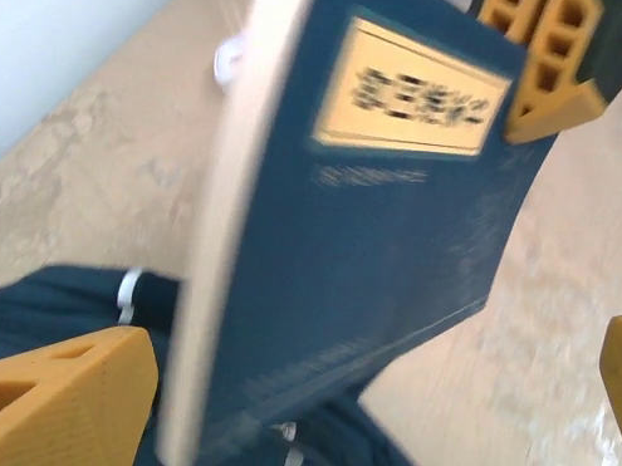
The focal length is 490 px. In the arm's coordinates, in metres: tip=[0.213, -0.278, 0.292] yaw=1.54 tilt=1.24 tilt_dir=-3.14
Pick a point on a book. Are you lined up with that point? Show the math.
Book: at (373, 241)
Where the gripper would land if it went straight down: below the picture
Offset right in the picture: about -0.003 m
Offset up in the picture: about 0.043 m
Picture right, in the arm's axes = (cos(yaw), sin(yaw)) = (cos(1.54), sin(1.54)) = (0.031, 1.000)
Picture up, in the arm's axes = (-sin(yaw), cos(yaw)) = (-1.000, 0.031)
Move = offset right * picture right + offset up * picture up = -0.003 * (0.031, 1.000) + 0.043 * (-1.000, 0.031) = (-0.043, -0.002) m
New position = tip + move = (0.213, -0.278) + (-0.043, -0.002) = (0.170, -0.280) m
Length of the move = sqrt((-0.043)^2 + (-0.002)^2) = 0.043 m
Lined up (within 0.02 m)? 0.043 >= 0.02, so no
